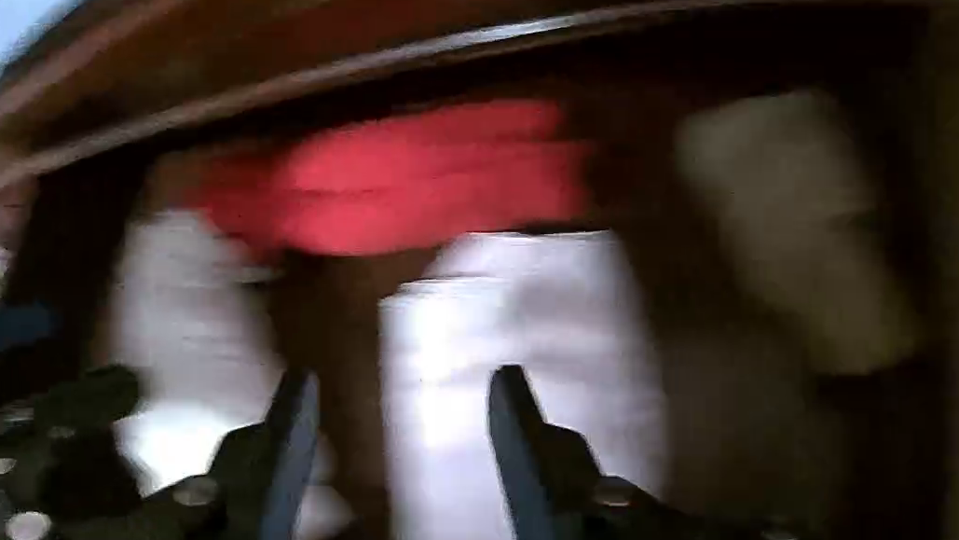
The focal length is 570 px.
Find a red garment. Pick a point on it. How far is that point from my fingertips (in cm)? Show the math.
Where the fingertips would meet: at (402, 390), depth ≈ 12.9 cm
Red garment: at (425, 177), depth ≈ 19.2 cm
Ahead = object depth − fingertip depth = 19.2 − 12.9 = 6.3 cm
Right of the fingertips ≈ 0.8 cm
Down from the fingertips ≈ -5.5 cm
Distance = √(ahead² + right² + down²) = √(6.3² + 0.8² + (-5.5)²) = 8.4 cm
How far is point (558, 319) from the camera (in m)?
0.170
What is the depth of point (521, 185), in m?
0.180
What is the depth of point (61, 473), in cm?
12.3
